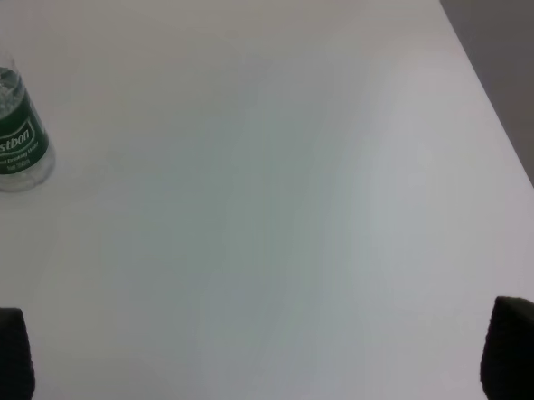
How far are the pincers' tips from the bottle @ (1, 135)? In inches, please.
approx. 8.9 inches
